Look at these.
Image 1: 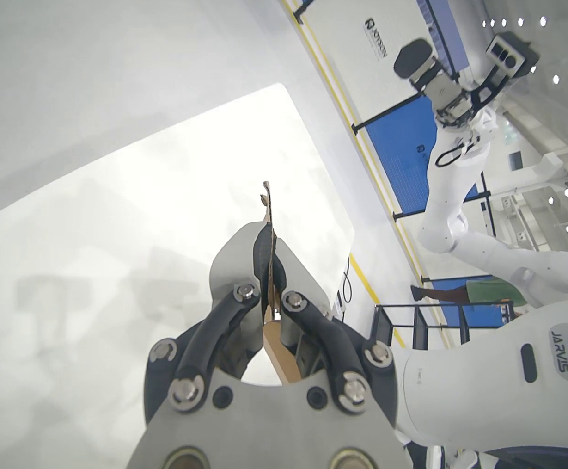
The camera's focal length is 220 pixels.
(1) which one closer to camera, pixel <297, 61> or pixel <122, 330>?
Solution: pixel <122, 330>
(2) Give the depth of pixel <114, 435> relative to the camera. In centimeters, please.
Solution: 21.6 cm
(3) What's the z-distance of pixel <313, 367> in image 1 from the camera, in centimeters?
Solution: 7.9 cm
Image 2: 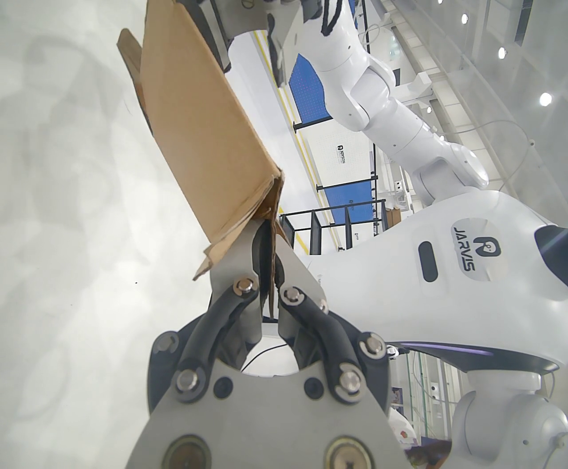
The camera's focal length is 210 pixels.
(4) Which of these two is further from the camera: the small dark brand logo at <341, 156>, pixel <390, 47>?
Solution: pixel <390, 47>
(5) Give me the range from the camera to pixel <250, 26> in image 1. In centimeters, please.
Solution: 172.3 cm
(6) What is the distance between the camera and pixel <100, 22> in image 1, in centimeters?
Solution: 86.6 cm
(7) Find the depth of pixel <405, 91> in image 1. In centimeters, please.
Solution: 247.3 cm
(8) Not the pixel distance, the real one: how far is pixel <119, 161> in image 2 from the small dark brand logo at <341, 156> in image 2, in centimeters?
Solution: 365.4 cm
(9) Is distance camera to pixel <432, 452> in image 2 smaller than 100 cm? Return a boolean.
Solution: true
